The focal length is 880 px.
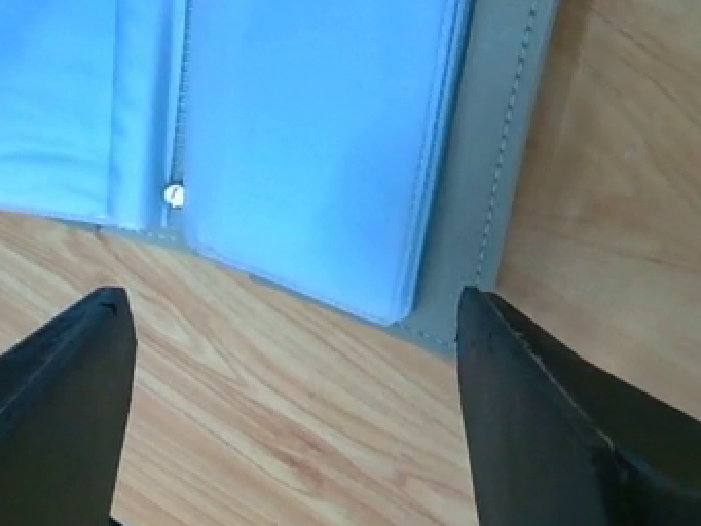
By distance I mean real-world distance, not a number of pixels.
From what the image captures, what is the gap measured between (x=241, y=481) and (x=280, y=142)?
105mm

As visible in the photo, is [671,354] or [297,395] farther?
[297,395]

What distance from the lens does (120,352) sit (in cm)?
13.4

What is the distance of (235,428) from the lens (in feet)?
0.78

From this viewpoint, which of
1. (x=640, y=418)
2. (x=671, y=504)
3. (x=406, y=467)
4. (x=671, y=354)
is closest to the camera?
(x=671, y=504)

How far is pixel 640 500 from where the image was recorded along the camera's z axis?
0.229 ft

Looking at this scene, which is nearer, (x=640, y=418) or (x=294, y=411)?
(x=640, y=418)

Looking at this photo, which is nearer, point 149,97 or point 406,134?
point 406,134

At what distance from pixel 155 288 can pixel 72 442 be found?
0.13 metres

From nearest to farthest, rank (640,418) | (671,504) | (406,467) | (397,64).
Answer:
(671,504) → (640,418) → (397,64) → (406,467)

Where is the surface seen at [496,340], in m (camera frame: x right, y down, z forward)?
(0.019, 0.010, 0.117)

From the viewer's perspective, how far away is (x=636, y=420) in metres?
0.09

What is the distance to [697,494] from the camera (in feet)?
0.22

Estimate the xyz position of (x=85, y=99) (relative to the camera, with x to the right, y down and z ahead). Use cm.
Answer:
(-6.2, -3.8, 20.0)

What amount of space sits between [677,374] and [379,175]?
2.96 inches

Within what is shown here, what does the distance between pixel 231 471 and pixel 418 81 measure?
12.9cm

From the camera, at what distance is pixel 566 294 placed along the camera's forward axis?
0.19m

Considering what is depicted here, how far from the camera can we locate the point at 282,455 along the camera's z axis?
0.24 metres

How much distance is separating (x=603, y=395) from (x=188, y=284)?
5.77 inches

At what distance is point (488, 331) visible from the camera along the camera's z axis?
0.402ft

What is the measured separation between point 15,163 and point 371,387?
102mm

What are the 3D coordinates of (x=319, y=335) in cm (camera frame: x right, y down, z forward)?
(-0.8, 1.8, 21.8)

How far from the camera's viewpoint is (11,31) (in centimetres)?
19.4
